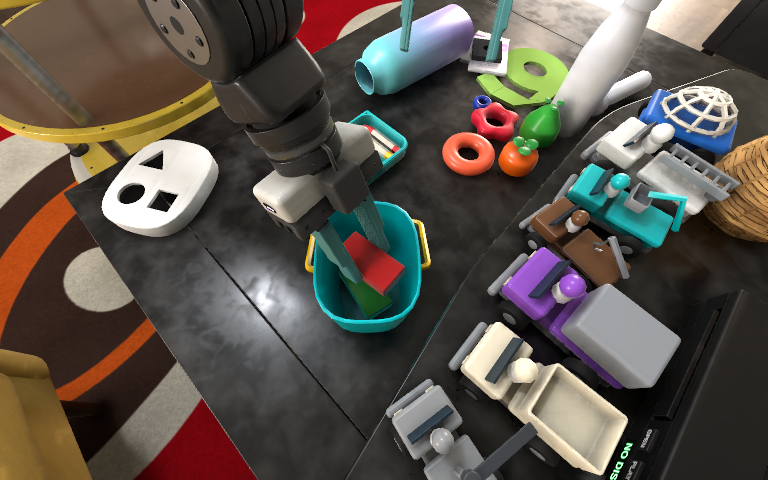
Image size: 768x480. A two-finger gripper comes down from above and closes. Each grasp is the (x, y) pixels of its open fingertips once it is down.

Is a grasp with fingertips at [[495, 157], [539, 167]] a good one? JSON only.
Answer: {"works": true}

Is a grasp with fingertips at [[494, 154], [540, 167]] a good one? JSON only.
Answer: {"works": true}

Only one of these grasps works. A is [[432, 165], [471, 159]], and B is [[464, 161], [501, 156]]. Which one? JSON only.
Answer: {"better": "A", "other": "blocked"}

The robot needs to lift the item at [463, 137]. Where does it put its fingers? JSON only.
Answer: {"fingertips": [[441, 174], [466, 157]]}

